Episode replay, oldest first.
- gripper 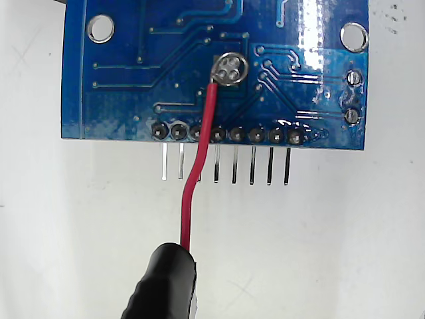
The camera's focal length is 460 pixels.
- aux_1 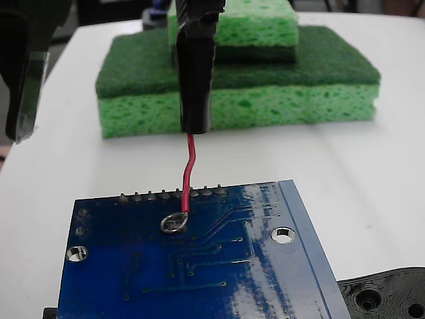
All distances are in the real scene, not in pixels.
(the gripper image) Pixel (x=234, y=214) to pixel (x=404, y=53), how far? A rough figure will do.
approx 115 millimetres
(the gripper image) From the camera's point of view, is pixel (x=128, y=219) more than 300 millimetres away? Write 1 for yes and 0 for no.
0
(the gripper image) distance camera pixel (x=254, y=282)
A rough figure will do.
About 220 millimetres from the camera.
